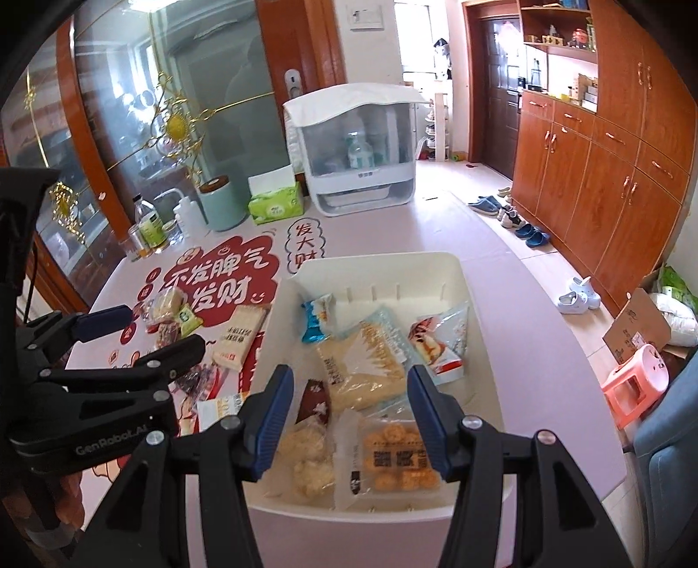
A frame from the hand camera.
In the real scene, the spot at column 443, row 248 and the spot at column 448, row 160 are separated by 290.6cm, point to point.
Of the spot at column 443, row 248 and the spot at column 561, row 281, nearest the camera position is the spot at column 443, row 248.
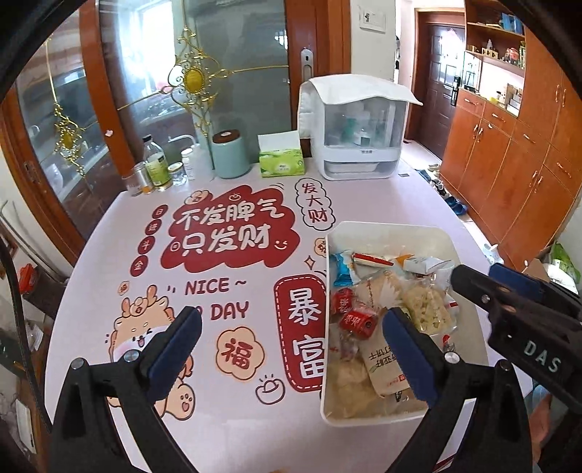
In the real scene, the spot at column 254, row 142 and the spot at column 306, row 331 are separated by 62.0cm, point to point.
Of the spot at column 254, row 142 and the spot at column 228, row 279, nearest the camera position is the spot at column 228, row 279.
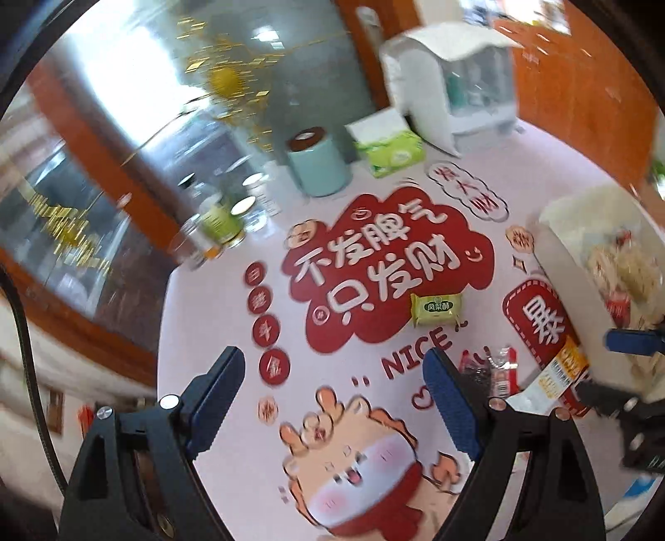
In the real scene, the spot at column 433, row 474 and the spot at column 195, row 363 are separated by 43.2cm, point to point.
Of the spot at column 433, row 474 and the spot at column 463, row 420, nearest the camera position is the spot at column 463, row 420.
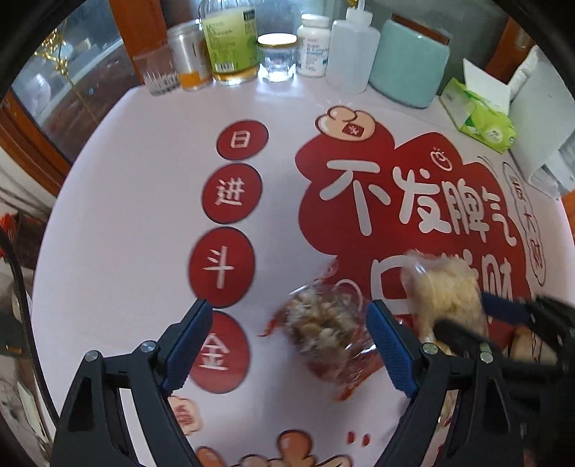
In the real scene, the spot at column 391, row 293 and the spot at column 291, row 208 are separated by 10.5cm, point to point.
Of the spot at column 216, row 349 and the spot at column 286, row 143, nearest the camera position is the spot at column 216, row 349.
